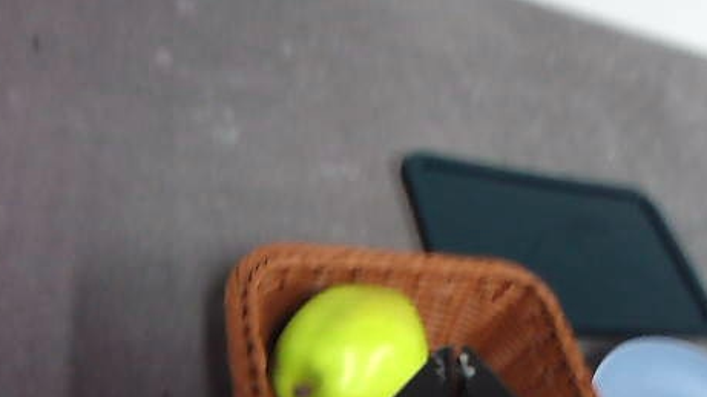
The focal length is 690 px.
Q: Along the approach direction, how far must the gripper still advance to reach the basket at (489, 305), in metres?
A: I'd say 0.269 m.
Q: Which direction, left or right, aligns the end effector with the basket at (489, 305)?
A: Right.
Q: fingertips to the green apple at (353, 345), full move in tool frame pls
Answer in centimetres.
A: Move the gripper 4.6 cm to the left, 8.6 cm down and 15.9 cm forward.
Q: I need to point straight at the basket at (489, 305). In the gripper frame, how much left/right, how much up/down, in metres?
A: In the gripper frame, pointing the fingers straight at the basket at (489, 305) calls for a shift of 0.021 m to the right and 0.121 m down.
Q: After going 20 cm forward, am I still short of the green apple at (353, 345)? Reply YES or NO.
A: NO.
